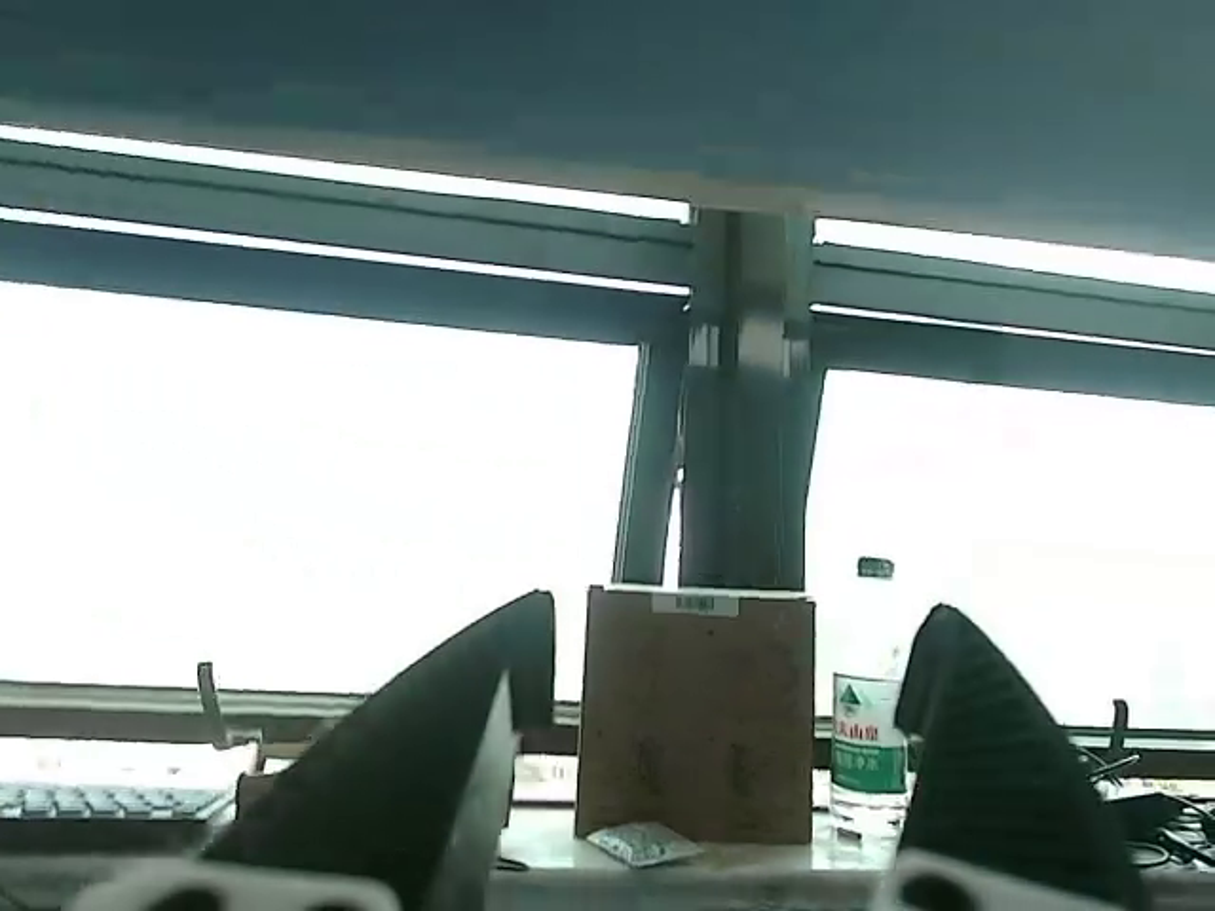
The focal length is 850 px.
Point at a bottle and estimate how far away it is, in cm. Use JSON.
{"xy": [864, 705], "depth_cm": 67.4}
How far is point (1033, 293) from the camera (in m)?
0.83
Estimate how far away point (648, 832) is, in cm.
61.6
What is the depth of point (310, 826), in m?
0.08
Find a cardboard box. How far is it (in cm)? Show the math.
Location: (693, 712)
Edges: (692, 840), (699, 589)
Apparent size = √((699 − 692)² + (840 − 589)²) = 251 px
Physical size ≈ 18.0 cm
Distance from the camera = focal length × physical size / apparent size = 850 × 18.0 / 251 = 61.0 cm
